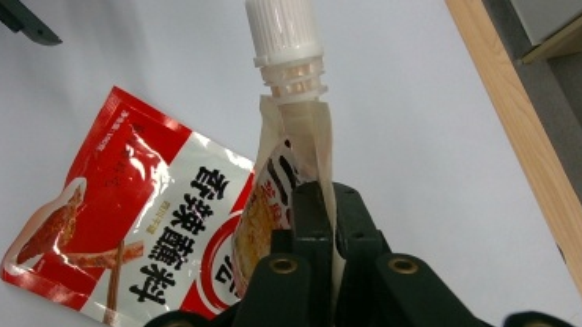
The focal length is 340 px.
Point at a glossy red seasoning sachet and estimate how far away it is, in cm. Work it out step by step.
Pixel: (128, 236)
Edges: (97, 319), (199, 134)
Span in pixels = √((199 − 97)² + (319 − 134)²) = 211 px
Physical span ≈ 15.2 cm
Distance = focal length × physical span / span in pixels = 340 × 15.2 / 211 = 24.5 cm
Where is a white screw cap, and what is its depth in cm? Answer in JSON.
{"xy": [285, 32], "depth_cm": 9.3}
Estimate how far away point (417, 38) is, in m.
0.379
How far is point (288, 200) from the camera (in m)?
0.125
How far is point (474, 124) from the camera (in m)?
0.368
